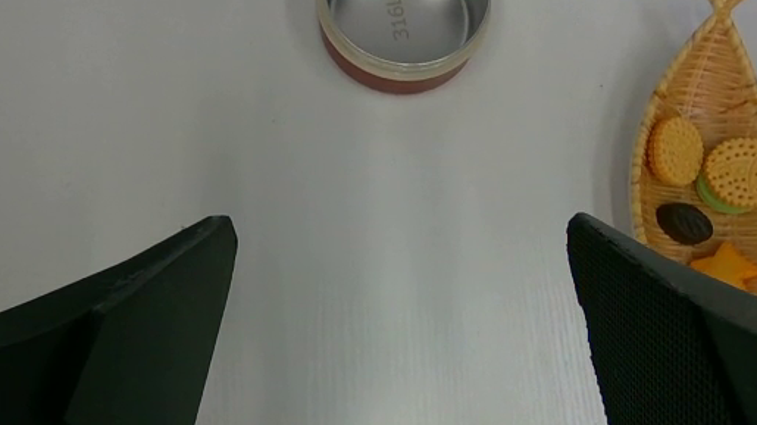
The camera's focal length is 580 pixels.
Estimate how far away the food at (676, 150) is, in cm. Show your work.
Real size ≈ 4.7 cm
Endpoints: (676, 116), (676, 186)
Apparent size = 186 − 116 = 70 px
Distance from the camera = focal length × real size ÷ apparent size = 580 × 4.7 ÷ 70 = 38.9 cm
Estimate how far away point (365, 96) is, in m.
0.40
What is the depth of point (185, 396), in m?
0.12
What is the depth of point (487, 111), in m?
0.41
